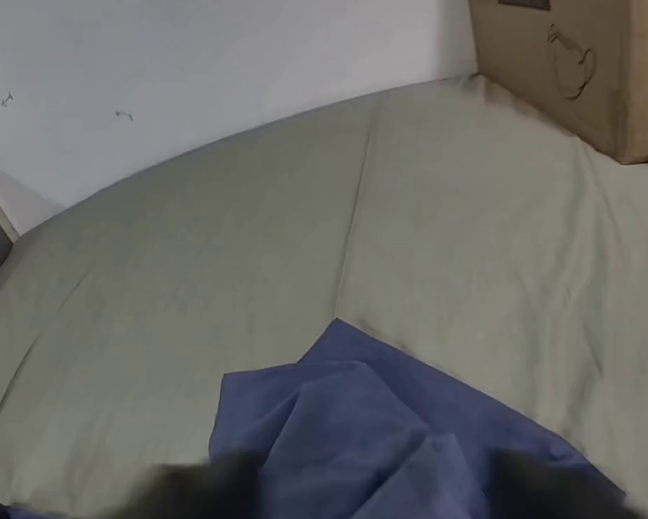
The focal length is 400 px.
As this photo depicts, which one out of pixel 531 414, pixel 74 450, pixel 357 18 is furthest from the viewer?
pixel 357 18

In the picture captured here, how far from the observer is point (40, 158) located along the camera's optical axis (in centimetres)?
97.2

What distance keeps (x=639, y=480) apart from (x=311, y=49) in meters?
1.001

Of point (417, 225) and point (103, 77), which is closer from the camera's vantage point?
point (417, 225)

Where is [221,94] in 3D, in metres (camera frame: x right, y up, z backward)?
(-0.264, 0.418, -0.939)

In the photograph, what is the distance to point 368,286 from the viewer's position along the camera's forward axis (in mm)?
385

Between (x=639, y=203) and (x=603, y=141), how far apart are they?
0.516ft

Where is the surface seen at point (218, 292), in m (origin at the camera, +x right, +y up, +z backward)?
(-0.124, -0.037, -0.455)

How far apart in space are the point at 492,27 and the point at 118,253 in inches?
35.06

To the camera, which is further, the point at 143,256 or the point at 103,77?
the point at 103,77

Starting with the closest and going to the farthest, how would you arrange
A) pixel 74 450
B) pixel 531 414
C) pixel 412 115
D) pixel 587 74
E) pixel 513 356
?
pixel 531 414 → pixel 513 356 → pixel 74 450 → pixel 587 74 → pixel 412 115

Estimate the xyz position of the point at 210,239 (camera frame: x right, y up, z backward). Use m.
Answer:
(-0.166, 0.030, -0.564)

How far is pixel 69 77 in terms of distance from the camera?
2.820 ft

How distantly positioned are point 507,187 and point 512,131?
0.630 feet

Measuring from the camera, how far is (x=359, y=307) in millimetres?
366

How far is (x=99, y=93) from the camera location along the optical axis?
90.1 cm

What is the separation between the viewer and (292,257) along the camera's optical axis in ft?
1.523

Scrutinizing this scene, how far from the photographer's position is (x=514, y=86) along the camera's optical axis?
2.403 feet

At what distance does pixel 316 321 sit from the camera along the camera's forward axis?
0.369 meters

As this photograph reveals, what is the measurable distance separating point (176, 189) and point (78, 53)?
52.2 cm

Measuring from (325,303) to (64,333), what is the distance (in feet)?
1.339

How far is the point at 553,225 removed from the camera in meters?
0.375
